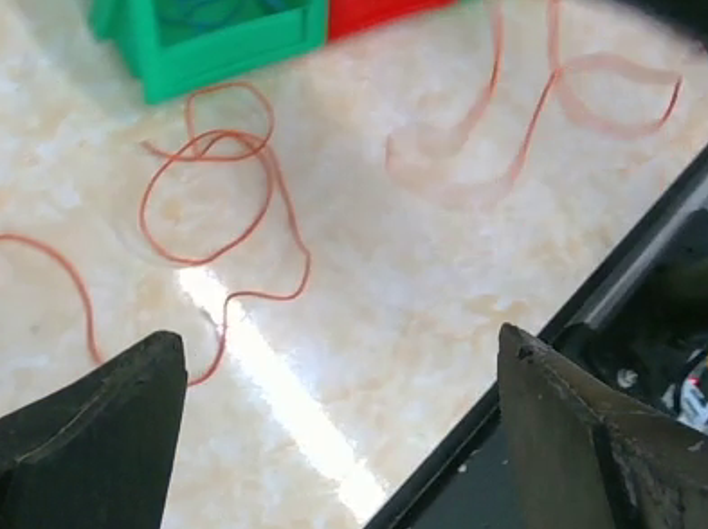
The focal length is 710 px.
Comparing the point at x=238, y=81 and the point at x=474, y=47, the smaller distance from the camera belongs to the point at x=238, y=81.
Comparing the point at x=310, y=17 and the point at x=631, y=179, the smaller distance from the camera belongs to the point at x=310, y=17.
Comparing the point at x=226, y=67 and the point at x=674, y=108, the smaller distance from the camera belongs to the point at x=226, y=67.
